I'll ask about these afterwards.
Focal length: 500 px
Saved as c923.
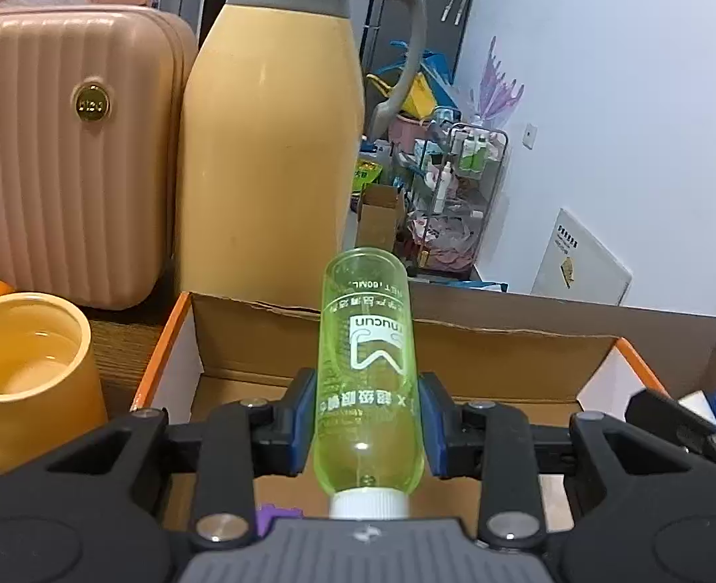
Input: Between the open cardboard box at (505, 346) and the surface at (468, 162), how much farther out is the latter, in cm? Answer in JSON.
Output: {"result_cm": 147.3}
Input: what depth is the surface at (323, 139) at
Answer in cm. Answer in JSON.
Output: {"result_cm": 33.1}
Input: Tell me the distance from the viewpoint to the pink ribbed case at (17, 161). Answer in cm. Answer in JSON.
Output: {"result_cm": 29.1}
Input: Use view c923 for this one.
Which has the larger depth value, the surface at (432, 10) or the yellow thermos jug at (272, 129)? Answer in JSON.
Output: {"result": "surface at (432, 10)"}
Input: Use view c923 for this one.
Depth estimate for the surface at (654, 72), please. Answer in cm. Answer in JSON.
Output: {"result_cm": 99.8}
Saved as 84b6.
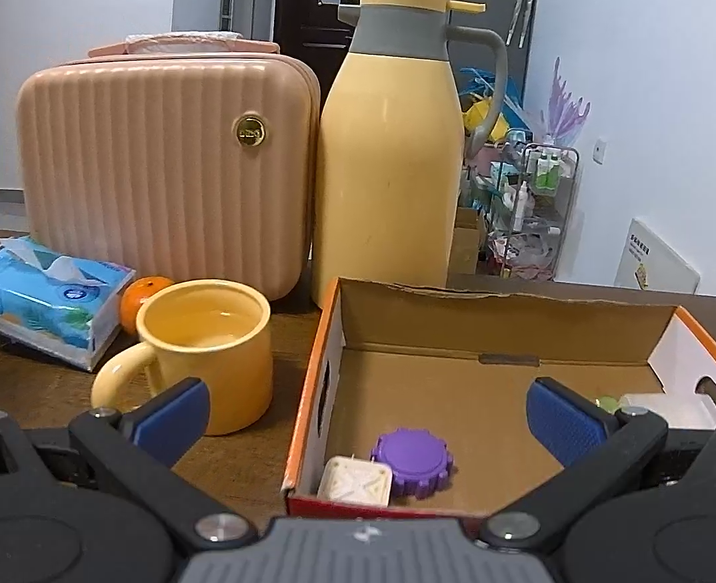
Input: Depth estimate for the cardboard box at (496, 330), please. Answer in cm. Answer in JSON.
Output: {"result_cm": 42.9}
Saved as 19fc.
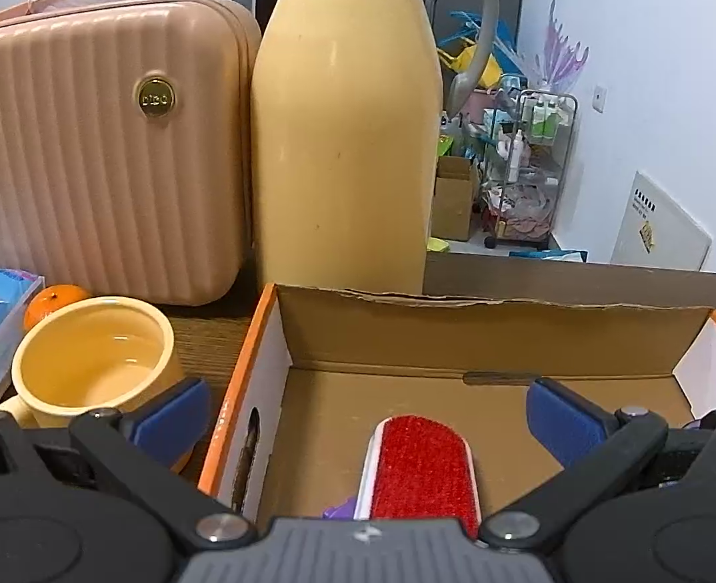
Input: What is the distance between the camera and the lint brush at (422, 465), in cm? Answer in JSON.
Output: {"result_cm": 22.8}
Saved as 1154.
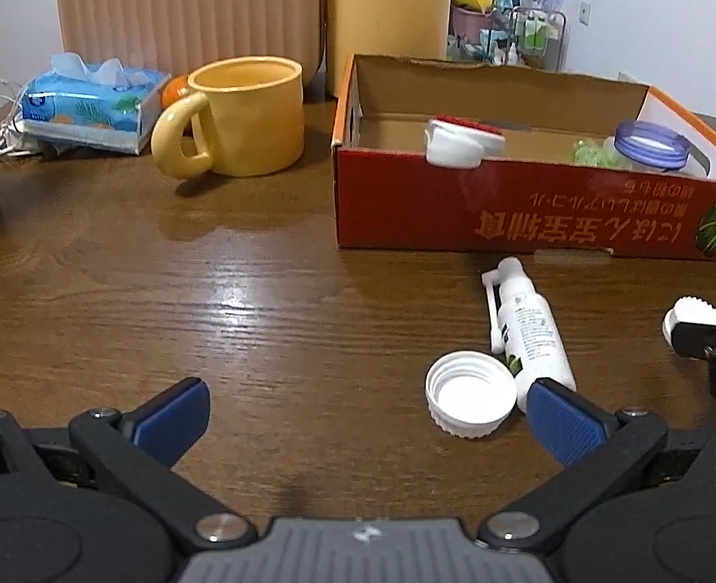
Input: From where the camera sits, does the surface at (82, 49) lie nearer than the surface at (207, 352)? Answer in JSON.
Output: {"result": false}
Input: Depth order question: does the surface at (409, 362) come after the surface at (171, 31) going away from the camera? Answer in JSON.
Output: {"result": false}
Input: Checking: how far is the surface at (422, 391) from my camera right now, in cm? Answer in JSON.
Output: {"result_cm": 23.6}
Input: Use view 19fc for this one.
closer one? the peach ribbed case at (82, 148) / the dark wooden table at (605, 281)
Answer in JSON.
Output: {"result": "peach ribbed case"}
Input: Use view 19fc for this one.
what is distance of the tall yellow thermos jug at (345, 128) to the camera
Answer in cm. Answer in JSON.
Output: {"result_cm": 30.3}
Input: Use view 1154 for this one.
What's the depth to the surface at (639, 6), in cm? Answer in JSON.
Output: {"result_cm": 119.2}
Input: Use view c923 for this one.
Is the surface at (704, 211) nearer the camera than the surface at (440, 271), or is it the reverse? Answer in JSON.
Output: {"result": "surface at (704, 211)"}
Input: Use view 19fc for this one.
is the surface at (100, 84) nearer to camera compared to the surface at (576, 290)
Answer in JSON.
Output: {"result": true}
